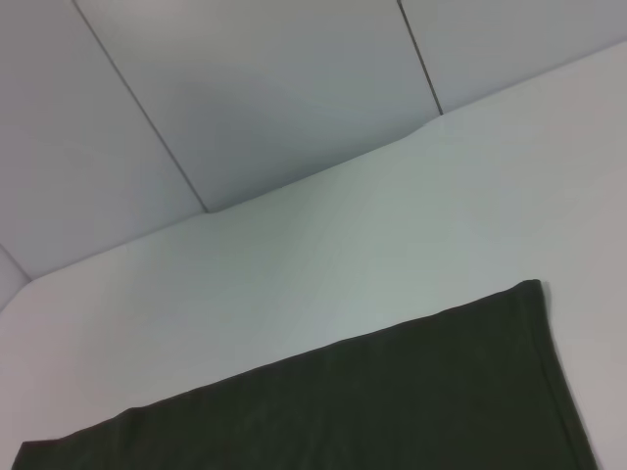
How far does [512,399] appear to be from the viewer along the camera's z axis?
383 mm

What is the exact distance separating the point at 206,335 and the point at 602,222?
398mm

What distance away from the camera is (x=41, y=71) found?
82.8 cm

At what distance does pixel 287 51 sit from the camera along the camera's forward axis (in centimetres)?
78.2

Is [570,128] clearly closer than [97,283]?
Yes

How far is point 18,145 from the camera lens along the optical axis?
0.90 metres

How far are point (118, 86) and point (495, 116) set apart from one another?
0.51 metres

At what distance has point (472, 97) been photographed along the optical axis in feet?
2.62

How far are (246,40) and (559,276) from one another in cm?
51.4

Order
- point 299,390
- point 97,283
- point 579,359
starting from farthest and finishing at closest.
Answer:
point 97,283, point 299,390, point 579,359

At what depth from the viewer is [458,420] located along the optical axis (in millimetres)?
390

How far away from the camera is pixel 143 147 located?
2.896ft

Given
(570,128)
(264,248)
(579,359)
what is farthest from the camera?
(264,248)

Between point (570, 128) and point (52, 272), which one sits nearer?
point (570, 128)

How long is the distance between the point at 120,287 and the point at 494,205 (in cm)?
54.8

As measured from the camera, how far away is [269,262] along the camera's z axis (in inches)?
27.74

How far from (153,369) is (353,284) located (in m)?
0.23

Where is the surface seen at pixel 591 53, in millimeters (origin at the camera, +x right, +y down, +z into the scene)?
(340, -231, 751)

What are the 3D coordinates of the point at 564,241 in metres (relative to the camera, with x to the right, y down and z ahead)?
(0.200, 0.003, 0.487)

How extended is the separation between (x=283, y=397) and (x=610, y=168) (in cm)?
35.4

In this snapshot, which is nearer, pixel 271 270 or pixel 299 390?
pixel 299 390

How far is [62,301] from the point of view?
93.1cm

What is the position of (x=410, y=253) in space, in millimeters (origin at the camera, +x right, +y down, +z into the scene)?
(90, 15, 581)
